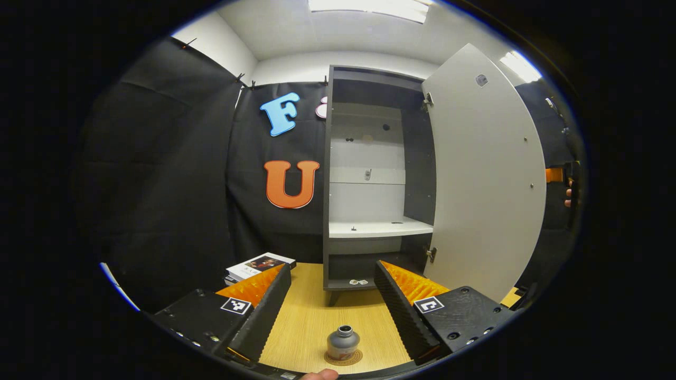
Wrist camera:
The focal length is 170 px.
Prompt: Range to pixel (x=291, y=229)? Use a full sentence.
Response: From the viewpoint of this photo, pixel (x=291, y=229) is 867 millimeters away.

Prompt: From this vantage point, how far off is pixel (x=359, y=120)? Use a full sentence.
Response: From the viewpoint of this photo, pixel (x=359, y=120) is 706 millimeters away.

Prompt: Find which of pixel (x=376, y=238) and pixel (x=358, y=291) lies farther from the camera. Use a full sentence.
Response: Of pixel (x=376, y=238) and pixel (x=358, y=291), the camera is farther from pixel (x=376, y=238).

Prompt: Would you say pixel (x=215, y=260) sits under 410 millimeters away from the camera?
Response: No.

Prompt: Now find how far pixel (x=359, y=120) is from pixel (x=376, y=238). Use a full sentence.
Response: Measured point to point, pixel (x=376, y=238) and pixel (x=359, y=120) are 602 millimeters apart.

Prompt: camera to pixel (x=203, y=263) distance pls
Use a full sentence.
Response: Pixel (x=203, y=263) has a depth from the camera of 594 millimeters.

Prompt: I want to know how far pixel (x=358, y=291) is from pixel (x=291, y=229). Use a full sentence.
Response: Pixel (x=358, y=291) and pixel (x=291, y=229) are 501 millimeters apart.

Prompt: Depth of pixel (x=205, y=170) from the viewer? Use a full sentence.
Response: Pixel (x=205, y=170) sits 683 millimeters from the camera.

